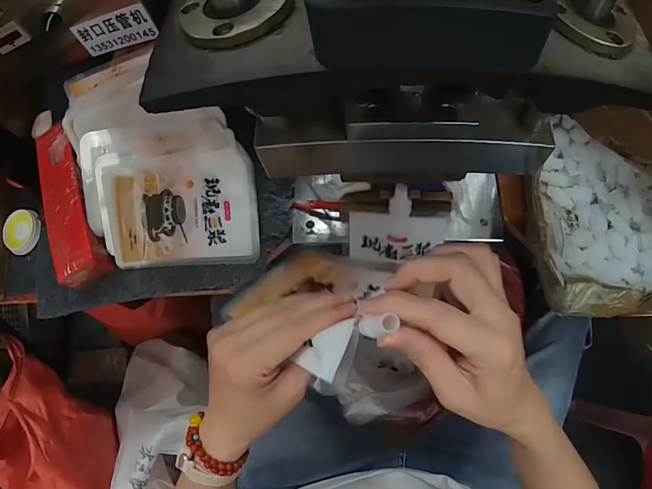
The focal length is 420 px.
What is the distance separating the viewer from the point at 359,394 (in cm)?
56.0

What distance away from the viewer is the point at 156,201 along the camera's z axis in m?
0.431

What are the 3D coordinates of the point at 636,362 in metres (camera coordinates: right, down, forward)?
(0.864, 0.292, 0.889)

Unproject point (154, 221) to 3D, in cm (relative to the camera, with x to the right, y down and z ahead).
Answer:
(-18.8, -2.9, 43.5)

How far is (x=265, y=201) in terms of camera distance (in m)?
0.451

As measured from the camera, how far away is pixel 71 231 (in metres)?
0.412

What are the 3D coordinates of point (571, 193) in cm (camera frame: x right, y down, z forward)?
(25.4, -6.1, 38.0)

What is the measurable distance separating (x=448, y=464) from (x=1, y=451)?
2.395 feet

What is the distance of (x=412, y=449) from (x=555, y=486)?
0.273 metres

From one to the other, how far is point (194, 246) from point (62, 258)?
15.5 centimetres

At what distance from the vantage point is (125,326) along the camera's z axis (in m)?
0.646

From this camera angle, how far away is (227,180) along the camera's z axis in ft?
1.385

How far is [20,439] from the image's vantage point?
545 mm

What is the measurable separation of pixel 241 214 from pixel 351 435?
1.059 feet

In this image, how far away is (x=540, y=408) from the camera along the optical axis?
9.21 inches

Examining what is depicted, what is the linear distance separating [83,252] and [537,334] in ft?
1.964

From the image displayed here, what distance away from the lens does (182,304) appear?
77.0 centimetres

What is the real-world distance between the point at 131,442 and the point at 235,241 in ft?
1.230
